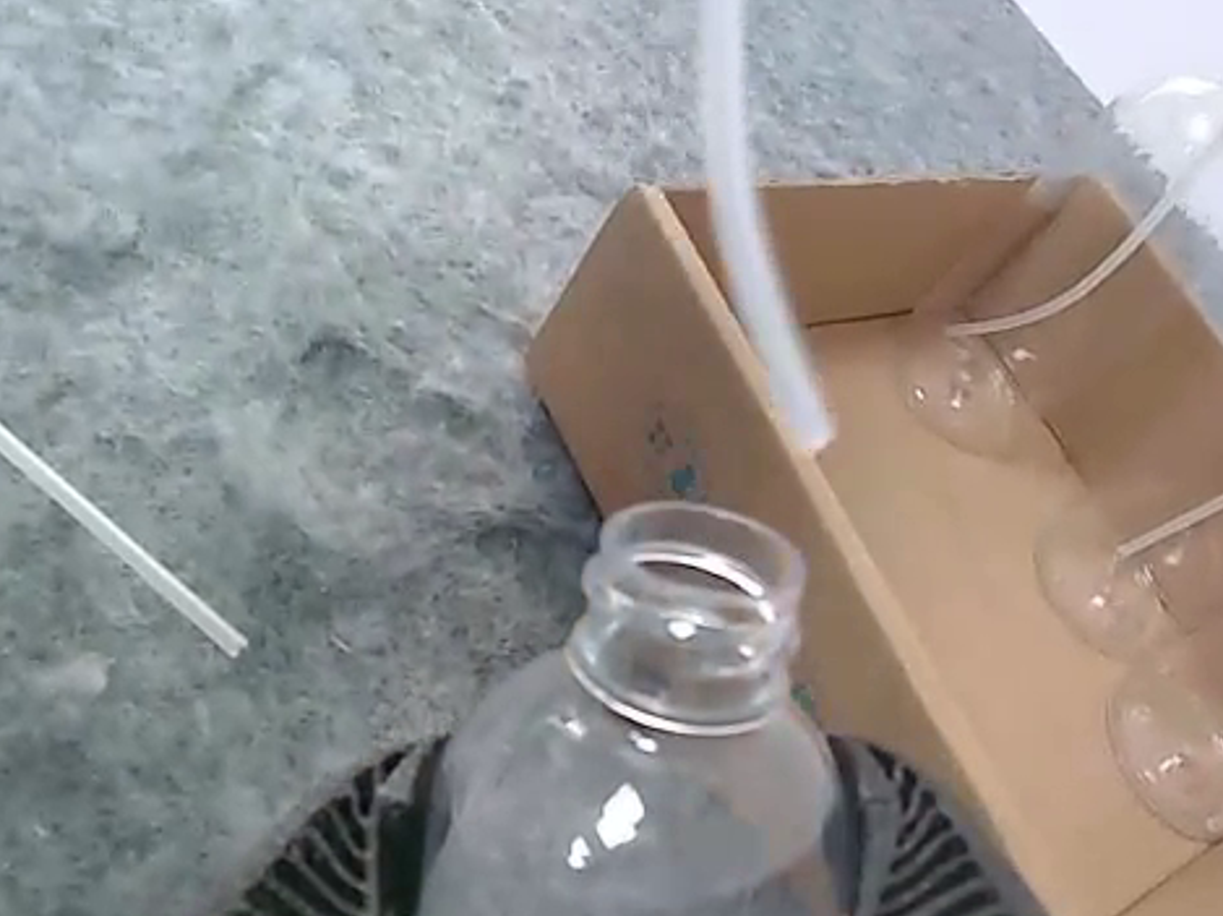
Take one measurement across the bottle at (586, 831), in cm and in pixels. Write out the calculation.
Actual size ≈ 3.7 cm
Endpoints: (431, 831), (840, 831)
Apparent size = 840 - 431 = 409 px
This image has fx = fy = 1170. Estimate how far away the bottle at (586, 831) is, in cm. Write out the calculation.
Depth = focal length · actual size / apparent size = 1170 · 3.7 / 409 = 10.6 cm
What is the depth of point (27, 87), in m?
0.227
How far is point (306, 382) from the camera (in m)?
0.223
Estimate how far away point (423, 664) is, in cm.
20.5
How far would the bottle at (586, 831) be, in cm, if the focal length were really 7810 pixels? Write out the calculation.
Depth = focal length · actual size / apparent size = 7810 · 3.7 / 409 = 70.7 cm
